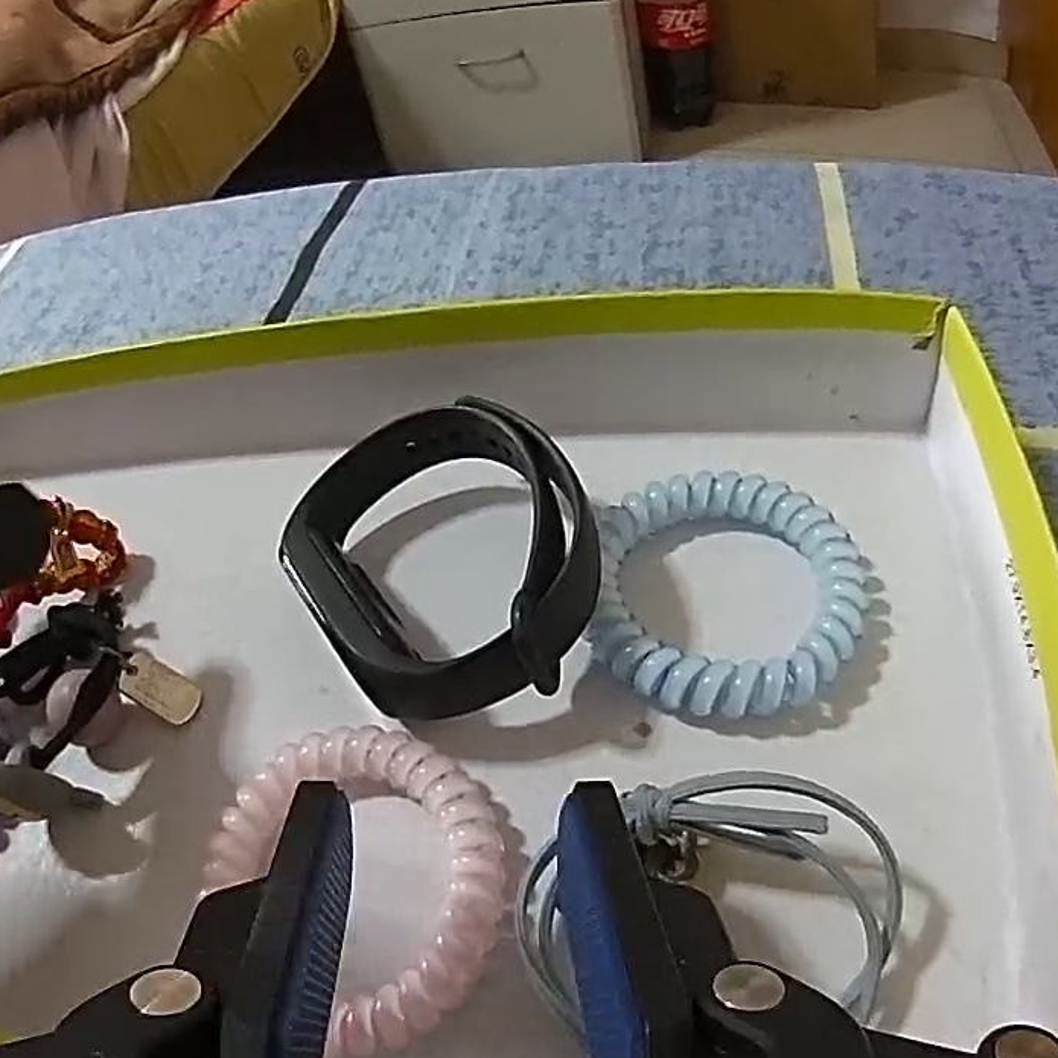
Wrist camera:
For a 10 cm opening, is the black wristband at (356, 617) narrow enough? True or false?

true

What's the z-distance of the black wristband at (356, 617) from the camera, in cm?

Its depth is about 16.0 cm.

Checking: how far is the brown blanket at (35, 46) from the black wristband at (356, 617), in cm?

I get 92.3 cm.

What's the distance from my viewpoint to the tray at (965, 734), in cm?

About 13.9 cm from the camera.

